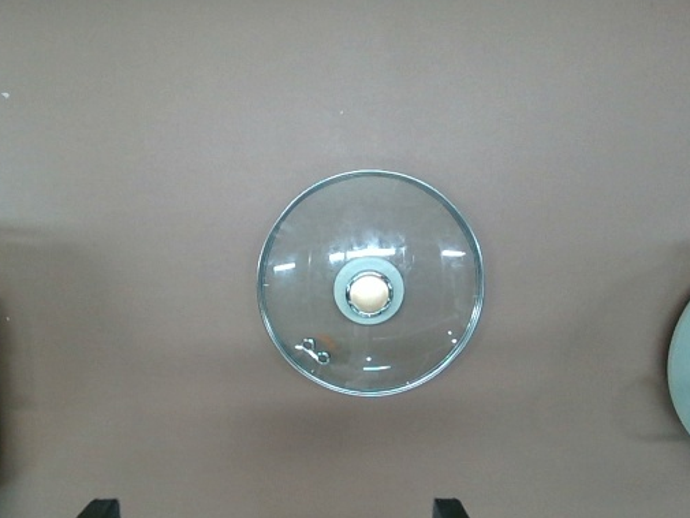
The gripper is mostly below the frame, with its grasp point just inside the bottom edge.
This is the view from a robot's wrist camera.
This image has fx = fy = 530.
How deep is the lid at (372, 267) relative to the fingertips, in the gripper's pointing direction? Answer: ~38.4cm
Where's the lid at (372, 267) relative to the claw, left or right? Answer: right
